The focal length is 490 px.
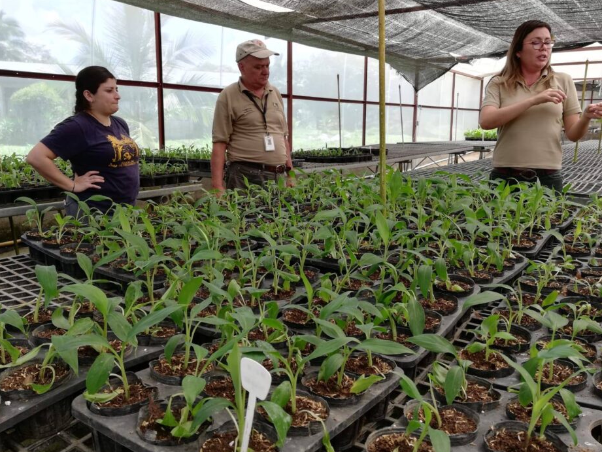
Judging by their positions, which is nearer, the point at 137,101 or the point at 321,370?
the point at 321,370

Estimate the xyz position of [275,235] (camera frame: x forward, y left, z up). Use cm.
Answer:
(179, 9, -4)

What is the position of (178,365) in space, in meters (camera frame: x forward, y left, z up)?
(0.94, 0.23, -0.27)

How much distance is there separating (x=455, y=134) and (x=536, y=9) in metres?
12.4

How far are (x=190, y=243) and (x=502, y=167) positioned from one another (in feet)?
5.23

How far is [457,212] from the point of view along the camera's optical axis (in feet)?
6.74

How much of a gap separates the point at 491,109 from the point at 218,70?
5384mm

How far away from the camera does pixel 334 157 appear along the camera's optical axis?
4.84m

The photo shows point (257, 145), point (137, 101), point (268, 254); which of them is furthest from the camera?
point (137, 101)

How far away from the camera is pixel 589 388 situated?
88 cm

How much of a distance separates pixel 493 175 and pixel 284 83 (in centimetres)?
606

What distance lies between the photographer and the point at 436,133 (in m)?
14.0

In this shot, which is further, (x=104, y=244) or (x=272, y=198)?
(x=272, y=198)

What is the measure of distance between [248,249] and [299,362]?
696 mm

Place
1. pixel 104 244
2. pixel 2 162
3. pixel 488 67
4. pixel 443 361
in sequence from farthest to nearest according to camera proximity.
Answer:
pixel 488 67 → pixel 2 162 → pixel 104 244 → pixel 443 361

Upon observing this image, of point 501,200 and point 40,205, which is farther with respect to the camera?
point 40,205

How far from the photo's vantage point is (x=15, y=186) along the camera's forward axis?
2985 millimetres

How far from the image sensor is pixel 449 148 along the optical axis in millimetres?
6935

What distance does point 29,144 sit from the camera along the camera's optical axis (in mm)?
5107

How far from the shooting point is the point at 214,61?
672 cm

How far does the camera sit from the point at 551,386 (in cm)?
87

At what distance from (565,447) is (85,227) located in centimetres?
163

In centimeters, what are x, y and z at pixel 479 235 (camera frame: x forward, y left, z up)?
(183, -68, -4)
